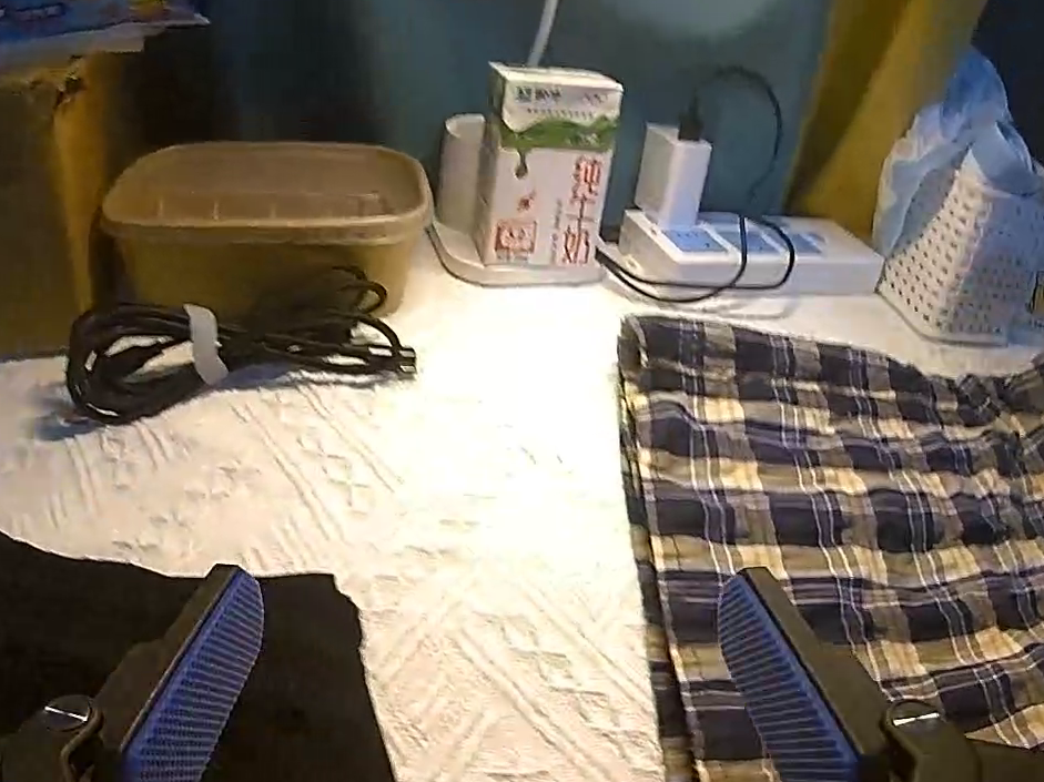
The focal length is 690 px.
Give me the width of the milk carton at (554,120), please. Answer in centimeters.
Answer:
6.9 centimeters
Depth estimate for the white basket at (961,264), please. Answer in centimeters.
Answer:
35.9 centimeters
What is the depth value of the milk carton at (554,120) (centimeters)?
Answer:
32.5 centimeters
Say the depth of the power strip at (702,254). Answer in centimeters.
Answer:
38.4 centimeters
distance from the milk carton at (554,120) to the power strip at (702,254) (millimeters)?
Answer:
123 millimeters
